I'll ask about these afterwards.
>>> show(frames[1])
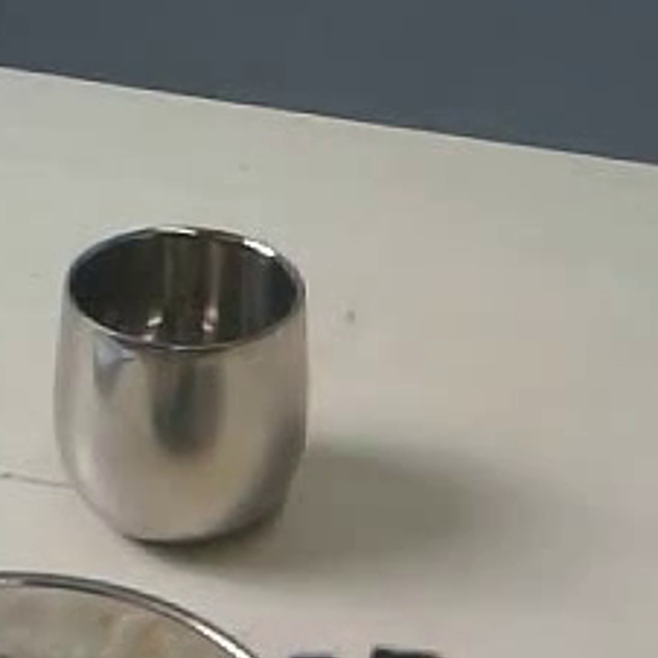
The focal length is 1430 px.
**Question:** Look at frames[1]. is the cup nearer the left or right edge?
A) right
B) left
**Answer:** B

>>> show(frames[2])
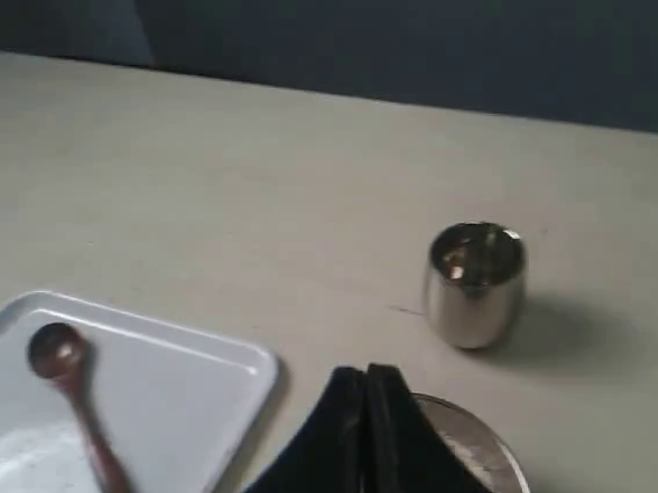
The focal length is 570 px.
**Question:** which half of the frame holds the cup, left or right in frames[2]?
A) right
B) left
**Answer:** A

